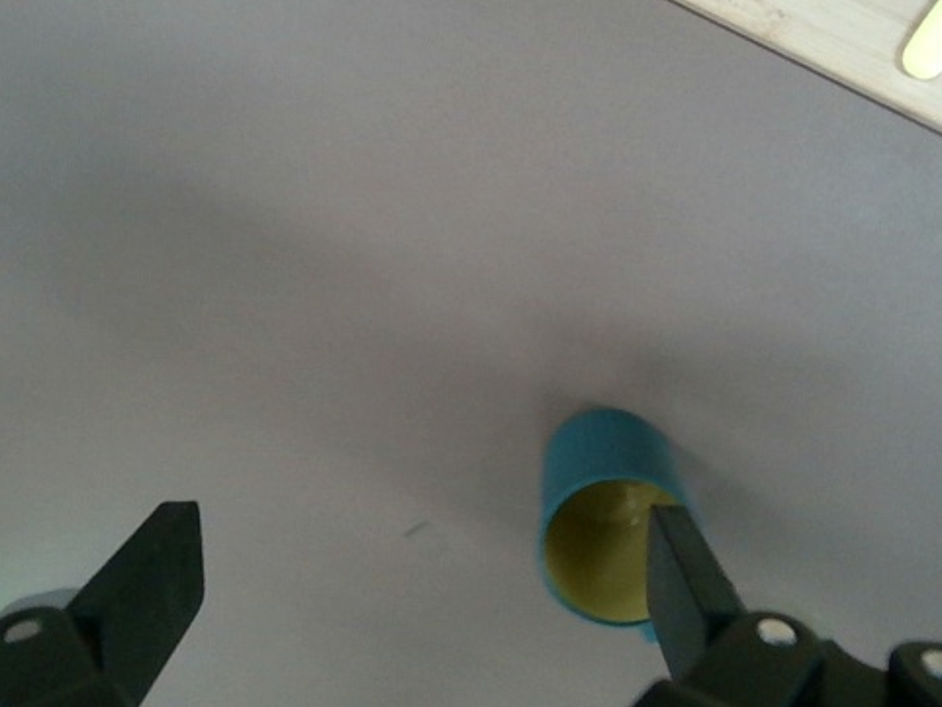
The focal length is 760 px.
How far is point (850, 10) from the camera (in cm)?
39.1
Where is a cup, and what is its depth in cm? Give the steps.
Position in the image: (608, 459)
Edges: (603, 623), (617, 410)
Size in pixels = √((617 - 603)² + (623 - 410)²) = 213 px
Physical size ≈ 11.7 cm
Distance = focal length · physical size / size in pixels = 760 · 11.7 / 213 = 41.7 cm
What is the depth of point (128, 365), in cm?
47.9
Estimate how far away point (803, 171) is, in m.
0.42
